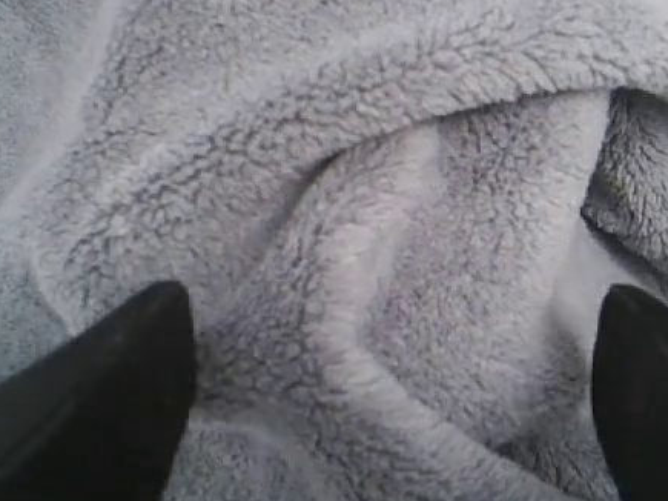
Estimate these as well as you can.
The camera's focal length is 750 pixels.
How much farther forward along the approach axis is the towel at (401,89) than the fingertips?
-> 12 mm
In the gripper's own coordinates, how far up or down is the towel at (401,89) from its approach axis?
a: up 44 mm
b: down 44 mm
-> a: up 44 mm
